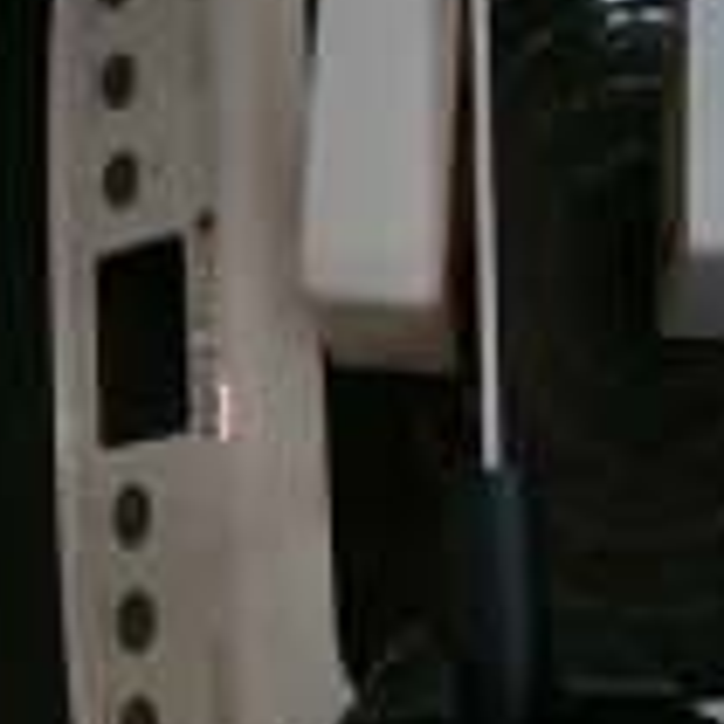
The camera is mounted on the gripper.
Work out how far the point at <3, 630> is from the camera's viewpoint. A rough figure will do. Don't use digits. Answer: twenty-four centimetres
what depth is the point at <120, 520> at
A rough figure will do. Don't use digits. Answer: twenty-two centimetres
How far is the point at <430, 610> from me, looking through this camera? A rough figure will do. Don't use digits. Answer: twenty centimetres
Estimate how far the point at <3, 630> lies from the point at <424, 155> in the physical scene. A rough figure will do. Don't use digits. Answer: thirteen centimetres
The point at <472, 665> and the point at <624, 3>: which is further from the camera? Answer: the point at <624, 3>
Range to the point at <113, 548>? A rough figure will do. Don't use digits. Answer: twenty-two centimetres
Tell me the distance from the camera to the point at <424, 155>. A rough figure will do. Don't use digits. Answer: seventeen centimetres
